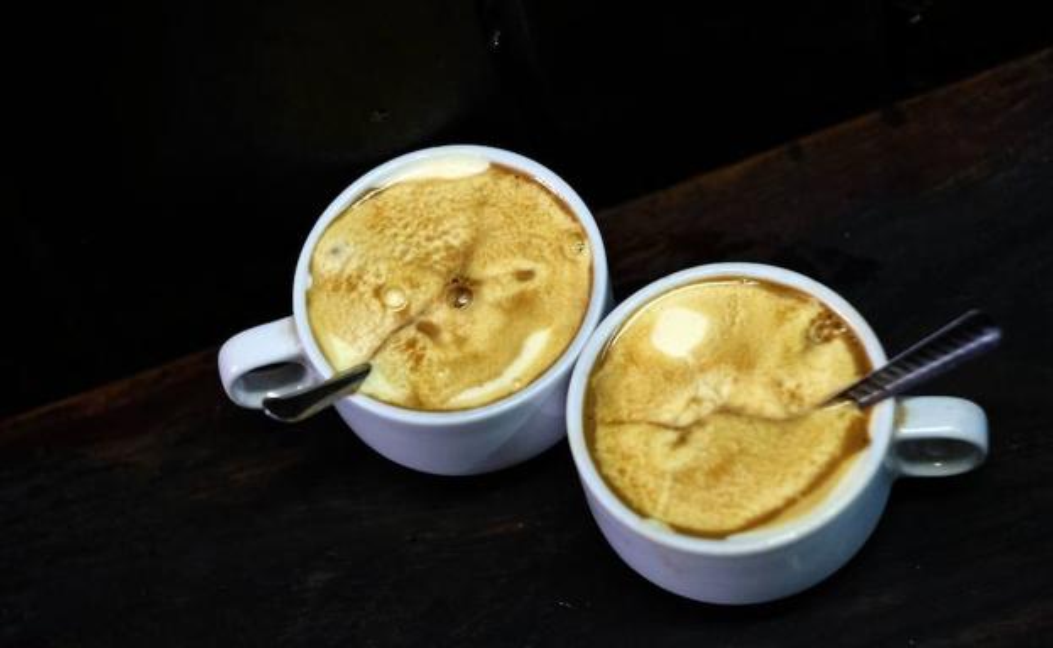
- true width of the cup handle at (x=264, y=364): 25 mm
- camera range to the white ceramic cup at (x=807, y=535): 554 mm
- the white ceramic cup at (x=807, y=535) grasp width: 87 mm
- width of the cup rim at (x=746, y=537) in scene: 85 mm
